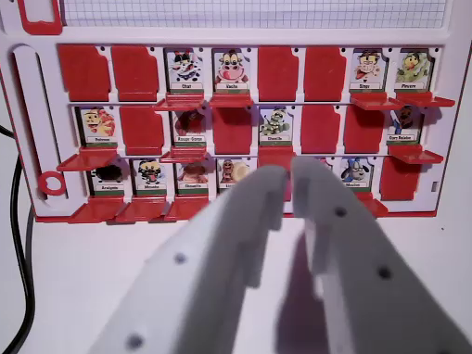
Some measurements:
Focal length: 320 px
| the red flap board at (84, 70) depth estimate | 209 millimeters. |
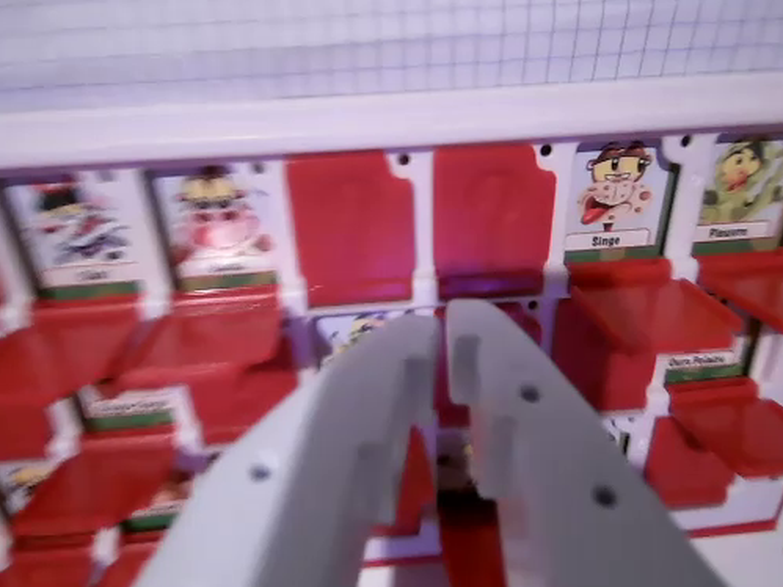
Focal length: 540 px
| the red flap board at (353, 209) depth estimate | 119 millimeters. |
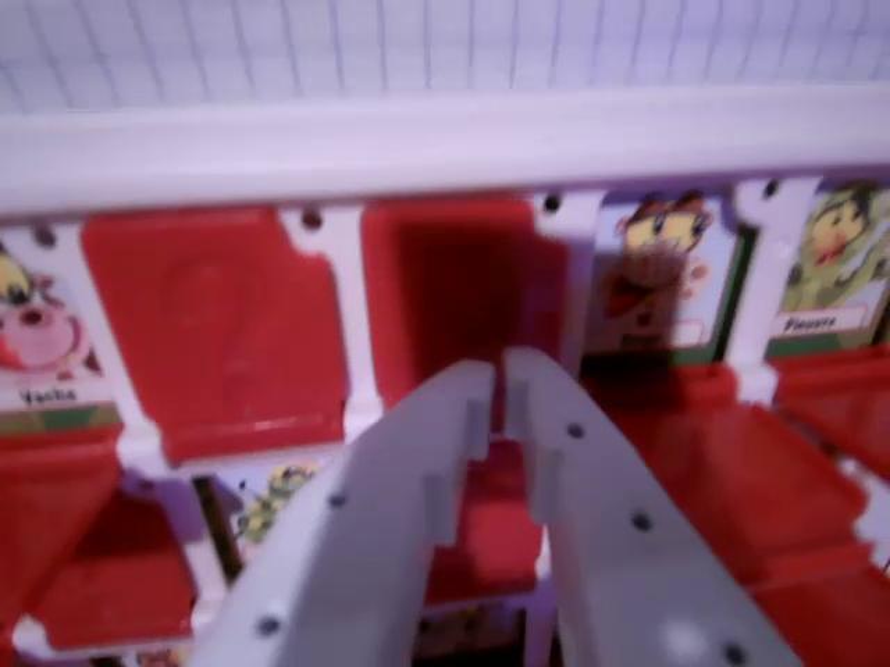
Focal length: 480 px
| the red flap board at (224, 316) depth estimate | 62 millimeters. |
